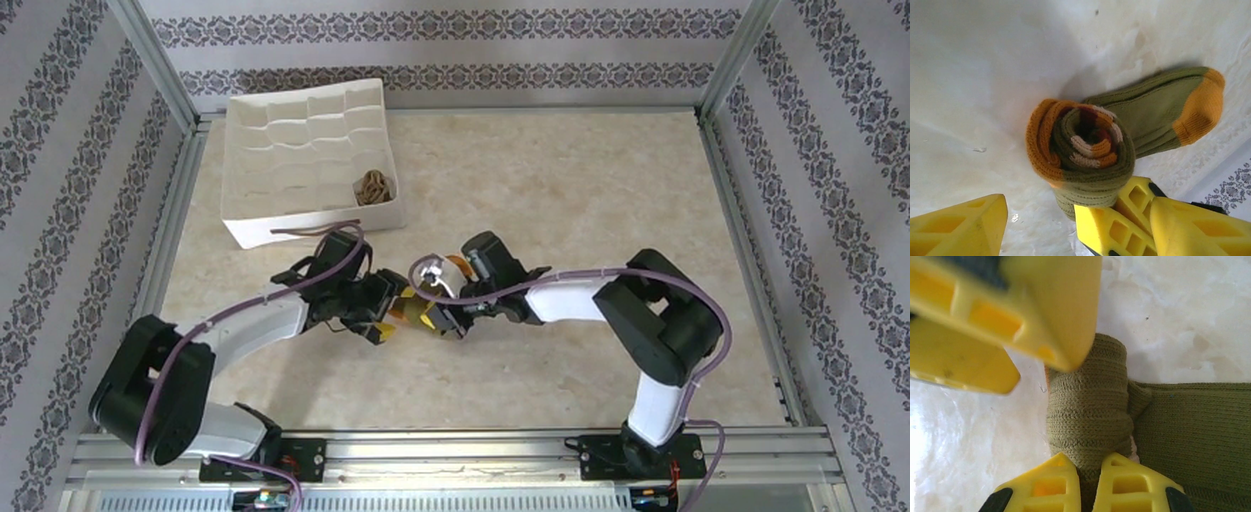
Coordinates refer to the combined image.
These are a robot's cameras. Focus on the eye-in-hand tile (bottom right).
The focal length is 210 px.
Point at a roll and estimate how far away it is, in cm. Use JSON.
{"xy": [1089, 410], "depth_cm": 8.3}
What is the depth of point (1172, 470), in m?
0.101
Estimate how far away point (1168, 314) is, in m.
0.131
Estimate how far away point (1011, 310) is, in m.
0.034
